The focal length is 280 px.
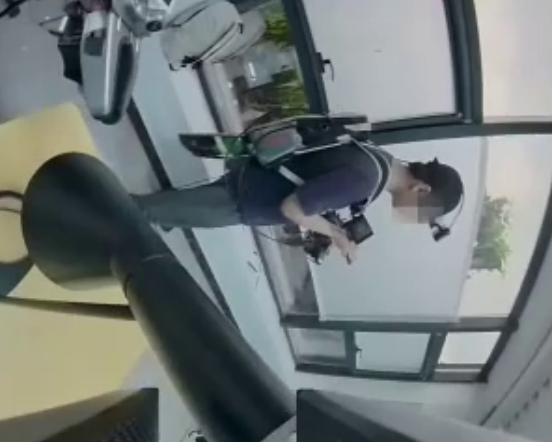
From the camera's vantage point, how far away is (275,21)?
1.45 metres

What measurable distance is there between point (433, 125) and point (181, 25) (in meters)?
1.41

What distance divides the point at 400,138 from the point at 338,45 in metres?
0.60

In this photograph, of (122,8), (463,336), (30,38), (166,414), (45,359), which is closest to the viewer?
(122,8)

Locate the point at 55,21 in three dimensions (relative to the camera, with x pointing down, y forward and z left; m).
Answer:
(-0.216, 0.207, 0.213)

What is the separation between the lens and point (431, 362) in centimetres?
245.1

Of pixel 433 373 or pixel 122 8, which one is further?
pixel 433 373

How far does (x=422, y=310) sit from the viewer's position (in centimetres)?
224.6

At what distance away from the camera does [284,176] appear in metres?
1.13

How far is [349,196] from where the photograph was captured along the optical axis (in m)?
1.00

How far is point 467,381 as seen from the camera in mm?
2477

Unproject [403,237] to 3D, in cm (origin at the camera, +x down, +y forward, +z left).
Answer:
(10.4, 195.2, -90.4)

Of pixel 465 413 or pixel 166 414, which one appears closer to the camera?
pixel 166 414

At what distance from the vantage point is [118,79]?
0.27 m

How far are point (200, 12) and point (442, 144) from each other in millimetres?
1481

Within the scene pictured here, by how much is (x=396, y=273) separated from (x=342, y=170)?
4.727 ft

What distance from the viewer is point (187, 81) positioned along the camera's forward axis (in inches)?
60.82

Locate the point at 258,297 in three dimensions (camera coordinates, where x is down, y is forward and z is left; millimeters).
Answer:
(618, 2219, 135)

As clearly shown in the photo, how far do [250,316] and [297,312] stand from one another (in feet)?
1.84

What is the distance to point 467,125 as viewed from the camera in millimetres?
1410

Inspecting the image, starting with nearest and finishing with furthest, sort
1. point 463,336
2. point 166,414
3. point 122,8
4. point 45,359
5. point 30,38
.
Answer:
point 122,8 < point 45,359 < point 30,38 < point 166,414 < point 463,336

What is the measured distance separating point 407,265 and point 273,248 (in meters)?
1.05

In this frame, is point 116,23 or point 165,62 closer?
point 116,23
